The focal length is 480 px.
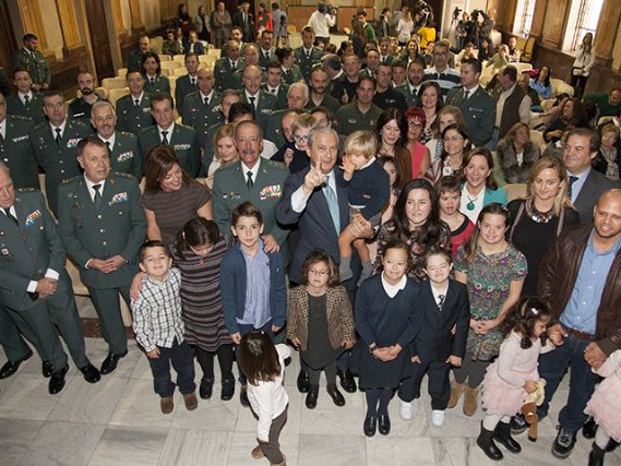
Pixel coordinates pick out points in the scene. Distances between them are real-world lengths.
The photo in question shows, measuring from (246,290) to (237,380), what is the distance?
0.99 m

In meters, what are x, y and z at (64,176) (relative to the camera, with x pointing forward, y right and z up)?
(4.83, -2.44, 0.56)

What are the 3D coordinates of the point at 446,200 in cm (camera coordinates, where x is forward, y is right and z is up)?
(316, 90, 22)

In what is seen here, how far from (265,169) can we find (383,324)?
1.37 metres

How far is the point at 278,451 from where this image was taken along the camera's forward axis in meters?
2.86

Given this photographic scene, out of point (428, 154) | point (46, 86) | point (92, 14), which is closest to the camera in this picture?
point (428, 154)

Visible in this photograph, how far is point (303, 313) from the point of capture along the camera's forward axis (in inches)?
118

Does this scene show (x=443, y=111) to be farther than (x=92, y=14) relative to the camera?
No

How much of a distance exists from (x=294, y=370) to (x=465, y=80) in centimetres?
366

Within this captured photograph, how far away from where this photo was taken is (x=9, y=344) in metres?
3.75

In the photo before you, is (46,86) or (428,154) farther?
(46,86)

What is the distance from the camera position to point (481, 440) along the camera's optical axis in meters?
3.07

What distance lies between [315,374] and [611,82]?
967 centimetres

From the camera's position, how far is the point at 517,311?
2.77 meters

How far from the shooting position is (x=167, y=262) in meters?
2.94

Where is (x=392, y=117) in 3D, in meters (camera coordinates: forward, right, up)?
(3.90, 0.67, 0.94)

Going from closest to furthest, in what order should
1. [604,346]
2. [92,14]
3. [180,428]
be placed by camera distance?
1. [604,346]
2. [180,428]
3. [92,14]

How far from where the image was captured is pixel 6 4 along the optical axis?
28.6 ft

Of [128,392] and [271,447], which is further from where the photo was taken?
[128,392]

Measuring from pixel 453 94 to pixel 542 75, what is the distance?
416cm

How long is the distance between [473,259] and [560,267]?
0.52 metres

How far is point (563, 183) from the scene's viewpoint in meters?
2.97

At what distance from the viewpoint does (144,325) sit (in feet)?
9.80
